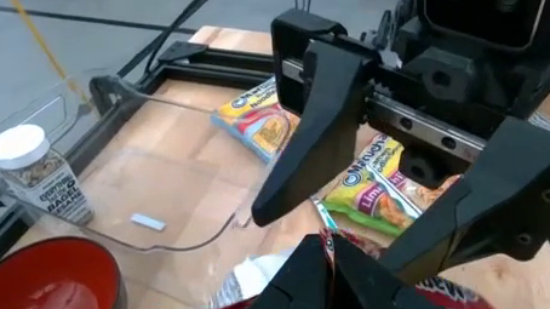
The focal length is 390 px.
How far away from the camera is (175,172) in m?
0.46

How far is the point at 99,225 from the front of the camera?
0.40 meters

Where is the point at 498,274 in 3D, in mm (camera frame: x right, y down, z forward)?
(201, 108, 340)

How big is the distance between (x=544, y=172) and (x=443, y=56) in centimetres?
6.2

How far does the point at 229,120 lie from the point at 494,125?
362 millimetres

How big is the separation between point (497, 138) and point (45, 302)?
332 millimetres

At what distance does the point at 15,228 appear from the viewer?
1.282 ft

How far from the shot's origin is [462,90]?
15.5cm

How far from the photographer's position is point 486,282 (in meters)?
0.33

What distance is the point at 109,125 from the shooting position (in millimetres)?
506

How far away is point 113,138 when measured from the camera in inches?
19.86

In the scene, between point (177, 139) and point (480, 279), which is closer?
point (480, 279)

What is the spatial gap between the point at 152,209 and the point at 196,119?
0.15 metres

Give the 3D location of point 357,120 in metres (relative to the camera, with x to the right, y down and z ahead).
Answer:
(0.038, -0.015, 0.182)

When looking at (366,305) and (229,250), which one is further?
(229,250)

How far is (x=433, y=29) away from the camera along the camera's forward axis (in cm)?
16.4

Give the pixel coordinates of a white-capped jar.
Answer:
[41, 175]

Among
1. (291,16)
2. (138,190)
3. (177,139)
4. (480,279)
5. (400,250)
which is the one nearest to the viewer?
(400,250)
